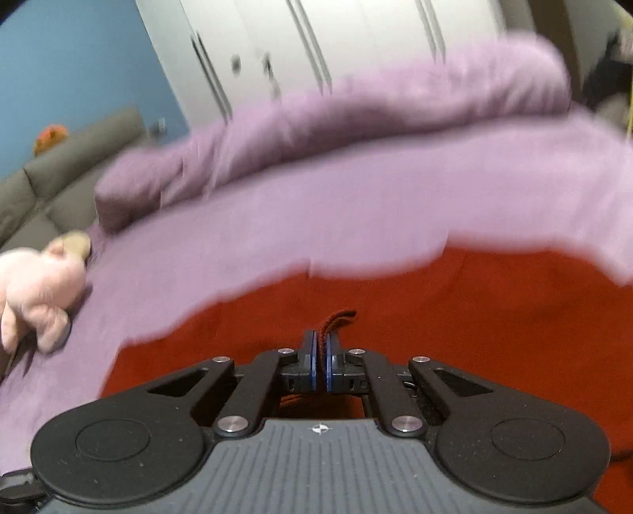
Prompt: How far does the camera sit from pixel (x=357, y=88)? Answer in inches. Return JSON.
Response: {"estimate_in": 23.0}

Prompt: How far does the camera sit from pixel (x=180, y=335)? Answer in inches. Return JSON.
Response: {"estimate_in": 12.6}

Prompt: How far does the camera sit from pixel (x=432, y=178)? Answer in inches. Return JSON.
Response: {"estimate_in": 16.3}

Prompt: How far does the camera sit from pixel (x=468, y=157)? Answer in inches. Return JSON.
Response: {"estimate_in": 17.0}

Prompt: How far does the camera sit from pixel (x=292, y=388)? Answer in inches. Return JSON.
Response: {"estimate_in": 3.7}

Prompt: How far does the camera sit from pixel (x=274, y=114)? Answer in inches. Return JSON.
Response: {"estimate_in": 25.9}

